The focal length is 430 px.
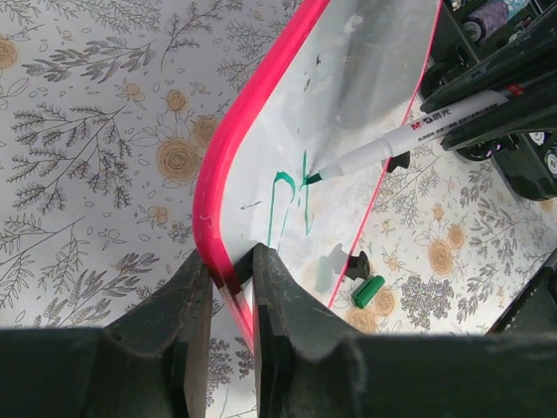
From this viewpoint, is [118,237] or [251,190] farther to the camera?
[118,237]

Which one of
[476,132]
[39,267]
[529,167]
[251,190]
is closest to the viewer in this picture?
[251,190]

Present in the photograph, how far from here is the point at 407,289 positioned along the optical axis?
47.5 cm

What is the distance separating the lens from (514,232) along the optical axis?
602 mm

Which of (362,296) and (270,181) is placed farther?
(362,296)

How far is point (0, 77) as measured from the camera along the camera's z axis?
30.0cm

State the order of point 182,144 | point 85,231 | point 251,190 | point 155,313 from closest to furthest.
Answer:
point 155,313 < point 251,190 < point 85,231 < point 182,144

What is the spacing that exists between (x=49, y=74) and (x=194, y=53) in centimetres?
13.2

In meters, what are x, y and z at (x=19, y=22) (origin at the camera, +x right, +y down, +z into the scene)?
(-0.204, -0.147, 0.315)

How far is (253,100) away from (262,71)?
10 mm

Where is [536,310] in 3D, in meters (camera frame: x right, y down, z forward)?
(0.336, 0.132, 0.584)

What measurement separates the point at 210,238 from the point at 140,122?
27.5cm

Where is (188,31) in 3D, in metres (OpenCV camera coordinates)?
(-0.086, -0.168, 0.394)

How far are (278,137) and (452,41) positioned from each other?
0.504 m

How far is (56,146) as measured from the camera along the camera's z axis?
31.2 cm

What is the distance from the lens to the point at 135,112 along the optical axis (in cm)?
35.1

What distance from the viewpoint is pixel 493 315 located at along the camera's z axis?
1.777ft

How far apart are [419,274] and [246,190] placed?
0.410 metres

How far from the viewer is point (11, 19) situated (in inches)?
12.31

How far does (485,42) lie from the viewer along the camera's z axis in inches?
22.50

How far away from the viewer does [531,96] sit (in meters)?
0.150

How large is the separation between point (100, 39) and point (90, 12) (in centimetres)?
2.5

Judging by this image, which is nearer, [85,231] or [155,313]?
[155,313]
